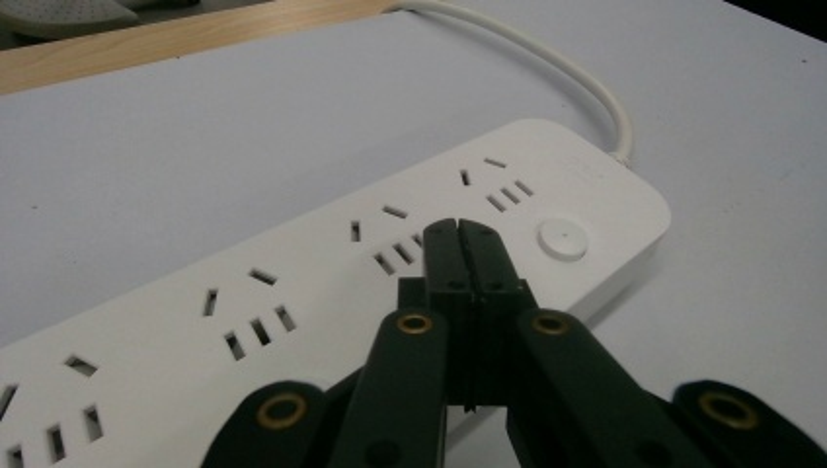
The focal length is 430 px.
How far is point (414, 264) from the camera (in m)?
0.116
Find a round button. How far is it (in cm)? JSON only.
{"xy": [560, 236], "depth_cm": 12.4}
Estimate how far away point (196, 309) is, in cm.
10.3
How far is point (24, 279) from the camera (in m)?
0.140
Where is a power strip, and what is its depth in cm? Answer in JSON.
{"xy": [127, 383], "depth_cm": 9.1}
